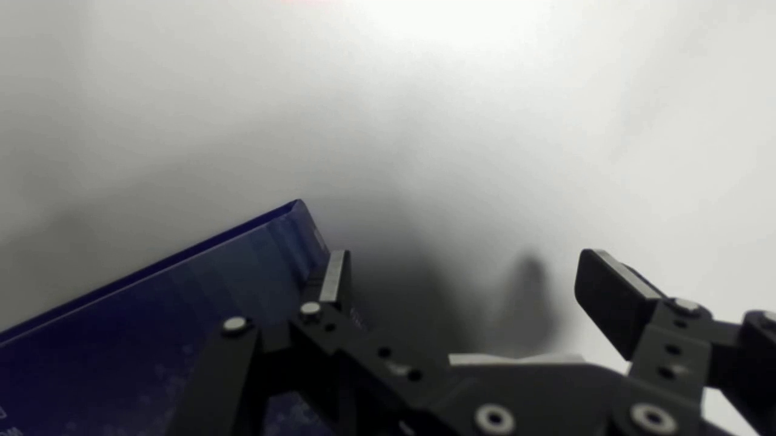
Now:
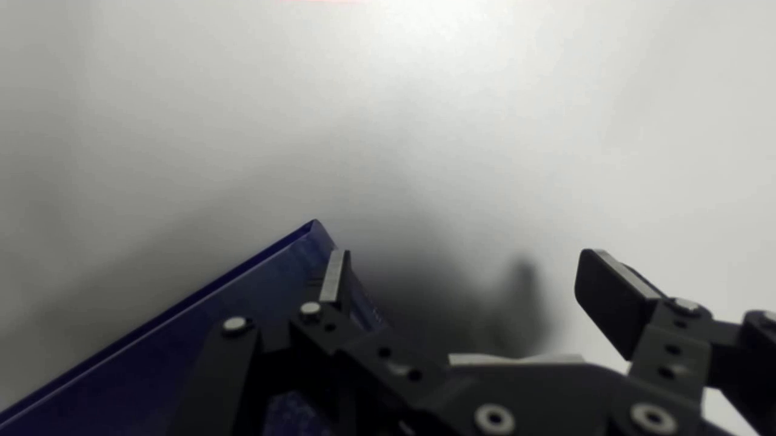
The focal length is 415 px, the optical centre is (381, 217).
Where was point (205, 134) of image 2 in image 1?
[134, 98]
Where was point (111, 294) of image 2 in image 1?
[41, 263]
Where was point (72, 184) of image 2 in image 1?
out of view
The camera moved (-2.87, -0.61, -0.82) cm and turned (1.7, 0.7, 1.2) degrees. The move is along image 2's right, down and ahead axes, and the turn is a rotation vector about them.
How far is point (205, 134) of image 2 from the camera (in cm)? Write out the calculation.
Same point in image 1: (134, 98)
Lens distortion: small
Without the rotation = (134, 98) rotated by (-1.7, -0.7, -1.2) degrees = (127, 116)
Parallax in x = 127 - 205 = -78 px
Pixels from centre = 127 - 381 = -254 px
Depth = (focal length × move right - pixels from centre × move ahead) / parallax = (415 × (-2.87) - (-254) × (-0.82)) / (-78) = (-1191.05 - 208.28) / (-78) = -1399.33 / (-78) = 17.9 cm
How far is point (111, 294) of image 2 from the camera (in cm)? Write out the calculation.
Same point in image 1: (41, 263)
Lens distortion: small
Without the rotation = (41, 263) rotated by (-1.7, -0.7, -1.2) degrees = (32, 283)
Parallax in x = 32 - 111 = -79 px
Pixels from centre = 32 - 381 = -349 px
Depth = (focal length × move right - pixels from centre × move ahead) / parallax = (415 × (-2.87) - (-349) × (-0.82)) / (-79) = (-1191.05 - 286.18) / (-79) = -1477.23 / (-79) = 18.7 cm
